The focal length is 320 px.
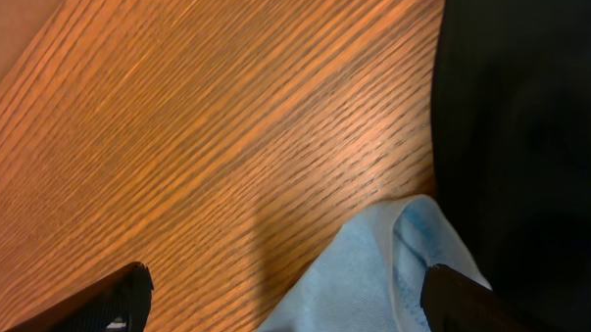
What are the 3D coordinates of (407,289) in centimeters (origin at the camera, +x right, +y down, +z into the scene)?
(4.5, 5.0, 13.0)

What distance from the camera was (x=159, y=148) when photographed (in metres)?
0.177

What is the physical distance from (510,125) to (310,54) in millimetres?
86

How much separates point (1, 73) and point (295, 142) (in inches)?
9.40

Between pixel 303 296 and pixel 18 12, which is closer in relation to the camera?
pixel 303 296

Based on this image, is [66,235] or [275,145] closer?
[275,145]

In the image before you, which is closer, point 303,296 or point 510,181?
point 510,181

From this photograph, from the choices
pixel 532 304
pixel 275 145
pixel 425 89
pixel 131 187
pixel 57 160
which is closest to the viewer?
pixel 532 304

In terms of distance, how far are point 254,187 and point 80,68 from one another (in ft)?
0.484

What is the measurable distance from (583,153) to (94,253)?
0.243 metres

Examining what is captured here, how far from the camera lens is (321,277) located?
14.2cm

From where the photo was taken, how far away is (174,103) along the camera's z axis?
174 mm

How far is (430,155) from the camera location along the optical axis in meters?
0.130

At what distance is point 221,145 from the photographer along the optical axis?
164mm

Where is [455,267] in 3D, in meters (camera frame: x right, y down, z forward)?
(0.059, 0.038, 0.119)

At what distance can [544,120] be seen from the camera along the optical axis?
11.0 centimetres

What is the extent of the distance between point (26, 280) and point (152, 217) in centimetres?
12.2

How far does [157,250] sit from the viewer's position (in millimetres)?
176

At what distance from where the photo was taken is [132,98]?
0.606 ft

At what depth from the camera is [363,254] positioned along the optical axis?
0.136 meters

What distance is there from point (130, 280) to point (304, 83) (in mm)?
107

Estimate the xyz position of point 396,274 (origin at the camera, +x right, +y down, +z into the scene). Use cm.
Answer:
(4.1, 4.4, 13.0)

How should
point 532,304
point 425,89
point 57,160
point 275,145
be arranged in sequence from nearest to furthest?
point 532,304, point 425,89, point 275,145, point 57,160
